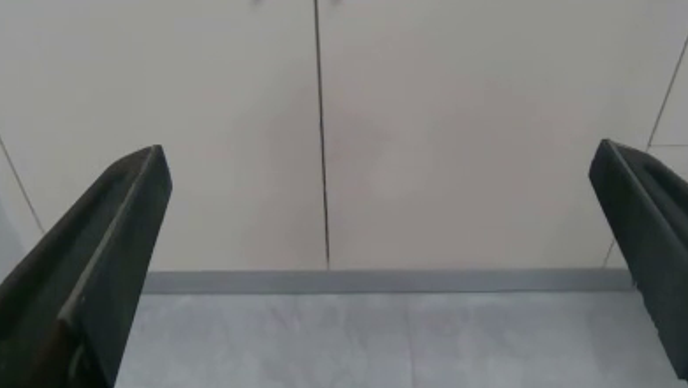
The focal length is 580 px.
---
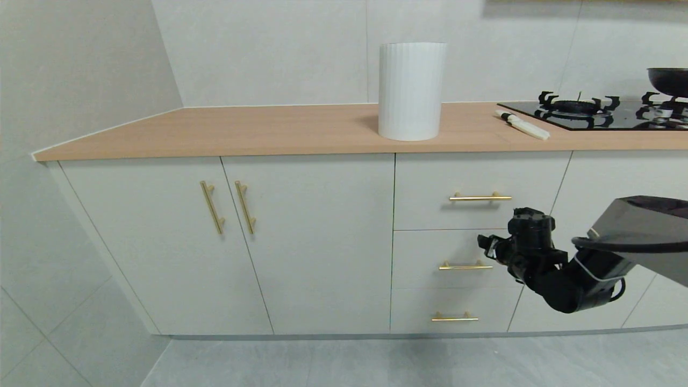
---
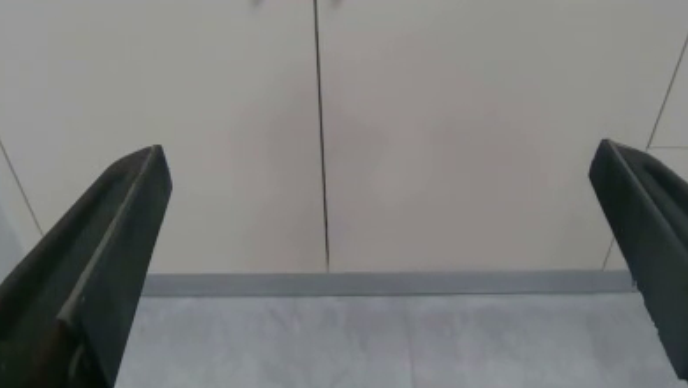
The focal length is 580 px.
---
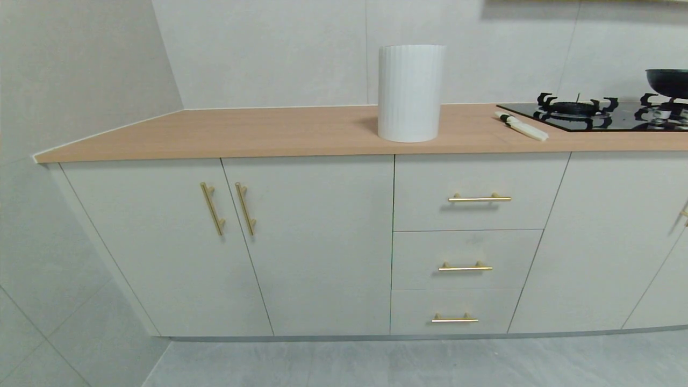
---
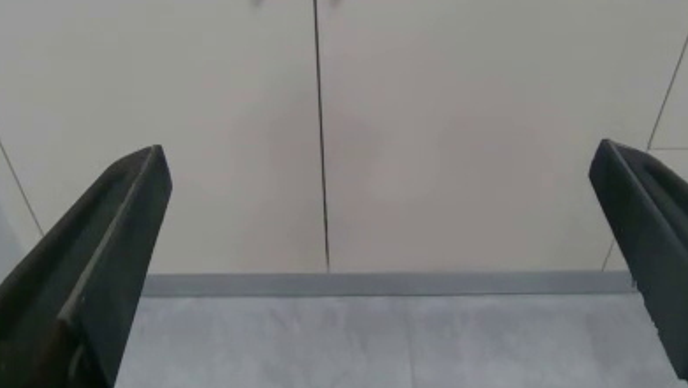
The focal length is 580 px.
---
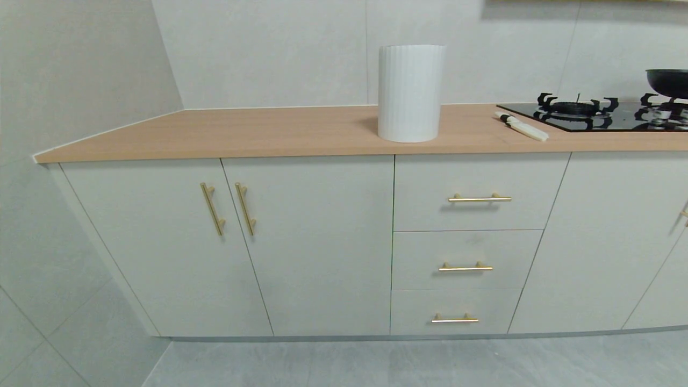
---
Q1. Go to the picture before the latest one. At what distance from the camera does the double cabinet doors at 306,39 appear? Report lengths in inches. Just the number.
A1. 25.0

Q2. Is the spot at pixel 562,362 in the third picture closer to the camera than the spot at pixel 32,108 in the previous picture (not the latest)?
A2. no

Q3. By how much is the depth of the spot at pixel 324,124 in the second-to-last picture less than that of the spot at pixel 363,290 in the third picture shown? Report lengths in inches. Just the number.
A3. 10.3

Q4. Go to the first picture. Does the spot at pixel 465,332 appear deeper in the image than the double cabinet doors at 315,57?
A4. yes

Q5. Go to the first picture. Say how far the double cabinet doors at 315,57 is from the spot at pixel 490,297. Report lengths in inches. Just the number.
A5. 20.9

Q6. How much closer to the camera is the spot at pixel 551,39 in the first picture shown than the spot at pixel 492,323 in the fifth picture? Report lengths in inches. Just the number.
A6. 11.7

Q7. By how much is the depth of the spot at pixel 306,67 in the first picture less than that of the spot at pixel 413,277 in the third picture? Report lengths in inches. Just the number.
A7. 11.3

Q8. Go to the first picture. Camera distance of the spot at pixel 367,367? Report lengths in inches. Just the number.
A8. 34.8

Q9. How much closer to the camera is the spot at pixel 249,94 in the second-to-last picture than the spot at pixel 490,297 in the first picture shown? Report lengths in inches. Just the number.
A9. 11.2

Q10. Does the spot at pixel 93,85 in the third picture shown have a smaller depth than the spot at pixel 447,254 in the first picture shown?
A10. yes

